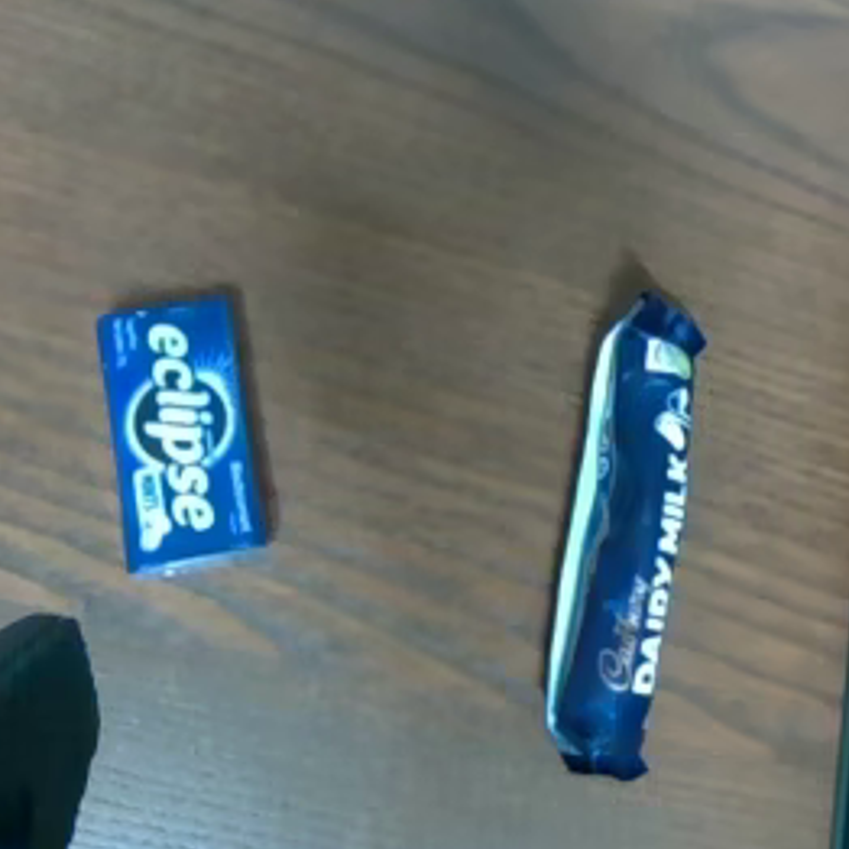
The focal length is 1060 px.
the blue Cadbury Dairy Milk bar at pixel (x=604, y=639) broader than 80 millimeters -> no
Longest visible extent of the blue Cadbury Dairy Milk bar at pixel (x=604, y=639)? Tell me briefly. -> It's about 148 millimeters long.
